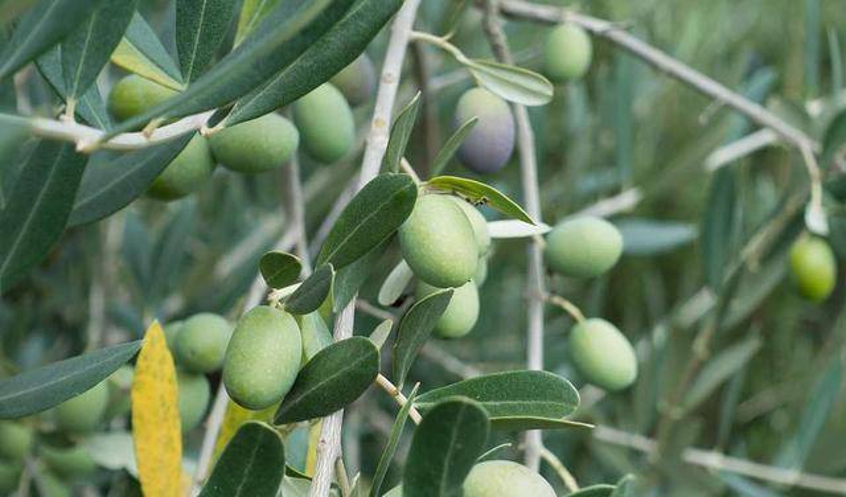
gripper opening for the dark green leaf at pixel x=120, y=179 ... 13 millimeters
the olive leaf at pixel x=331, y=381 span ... 26 millimeters
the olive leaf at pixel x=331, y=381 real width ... 12 millimeters
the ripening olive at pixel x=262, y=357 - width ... 15 millimeters
